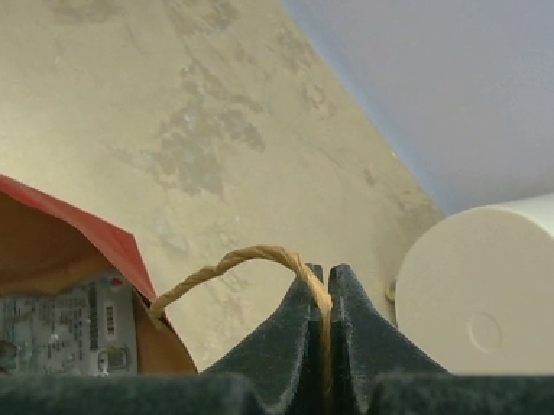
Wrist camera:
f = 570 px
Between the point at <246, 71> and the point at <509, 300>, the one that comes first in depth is the point at <509, 300>.
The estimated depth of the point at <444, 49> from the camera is 67.1 cm.
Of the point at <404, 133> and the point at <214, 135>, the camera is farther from the point at <404, 133>.
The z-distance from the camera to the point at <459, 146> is 70.9 cm.
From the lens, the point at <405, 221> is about 71.1 cm away.
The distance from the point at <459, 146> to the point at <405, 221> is 11.8 cm.
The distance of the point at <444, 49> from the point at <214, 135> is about 29.5 cm.
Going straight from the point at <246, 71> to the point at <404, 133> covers 22.5 cm.
